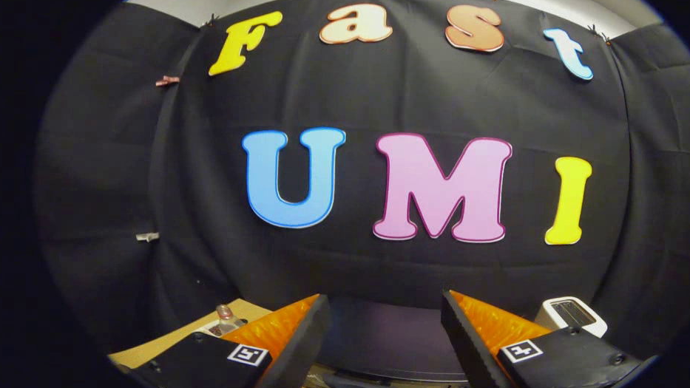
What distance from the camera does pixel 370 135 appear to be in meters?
0.61

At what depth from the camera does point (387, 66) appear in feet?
1.93

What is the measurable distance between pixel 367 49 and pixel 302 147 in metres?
0.39

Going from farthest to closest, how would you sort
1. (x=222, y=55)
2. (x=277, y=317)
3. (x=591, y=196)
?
(x=222, y=55) > (x=591, y=196) > (x=277, y=317)

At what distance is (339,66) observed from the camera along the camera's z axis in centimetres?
62.0

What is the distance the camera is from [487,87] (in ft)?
1.71

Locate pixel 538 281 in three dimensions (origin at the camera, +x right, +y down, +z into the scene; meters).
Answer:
(0.568, 0.314, 0.510)

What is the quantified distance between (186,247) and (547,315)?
3.762 feet

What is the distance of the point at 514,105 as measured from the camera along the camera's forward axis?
1.654 feet

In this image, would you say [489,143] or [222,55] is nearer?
[489,143]

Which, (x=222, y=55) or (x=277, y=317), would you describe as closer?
(x=277, y=317)

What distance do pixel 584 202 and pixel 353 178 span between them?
713 millimetres

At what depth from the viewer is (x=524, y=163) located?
0.51 m

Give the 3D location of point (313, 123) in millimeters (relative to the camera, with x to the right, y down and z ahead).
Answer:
(-94, -222, 647)

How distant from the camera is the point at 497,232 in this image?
1.784 ft

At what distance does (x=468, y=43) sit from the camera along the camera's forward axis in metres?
0.52

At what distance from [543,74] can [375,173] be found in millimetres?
645

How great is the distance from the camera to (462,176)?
559 millimetres

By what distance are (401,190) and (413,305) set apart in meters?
0.39

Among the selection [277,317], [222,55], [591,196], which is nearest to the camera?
[277,317]

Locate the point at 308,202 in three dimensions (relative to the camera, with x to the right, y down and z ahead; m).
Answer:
(-0.100, 0.025, 0.662)

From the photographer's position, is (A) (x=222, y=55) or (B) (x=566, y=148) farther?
(A) (x=222, y=55)

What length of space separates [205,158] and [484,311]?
0.88 m
